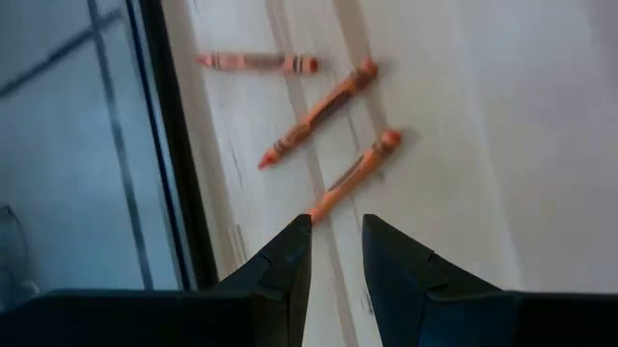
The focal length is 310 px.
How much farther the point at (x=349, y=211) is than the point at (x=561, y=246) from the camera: 4.1 cm.
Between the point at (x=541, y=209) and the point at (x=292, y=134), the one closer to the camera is the point at (x=541, y=209).
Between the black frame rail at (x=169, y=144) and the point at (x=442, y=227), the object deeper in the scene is the black frame rail at (x=169, y=144).
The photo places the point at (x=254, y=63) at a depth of 19.2 cm.
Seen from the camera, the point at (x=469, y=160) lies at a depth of 14.7 cm.
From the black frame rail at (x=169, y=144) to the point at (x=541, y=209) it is 21.8 cm.
